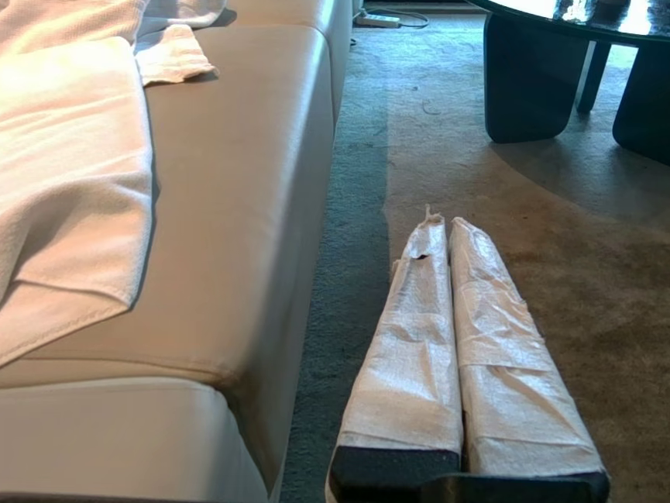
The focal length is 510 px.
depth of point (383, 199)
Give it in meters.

1.235 m

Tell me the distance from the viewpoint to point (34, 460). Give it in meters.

0.335 m

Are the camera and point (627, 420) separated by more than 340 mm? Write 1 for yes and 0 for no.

1

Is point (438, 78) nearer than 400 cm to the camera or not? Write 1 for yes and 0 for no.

1

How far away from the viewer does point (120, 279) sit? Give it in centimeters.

44.3 cm

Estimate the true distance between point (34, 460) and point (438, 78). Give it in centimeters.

167.2 cm

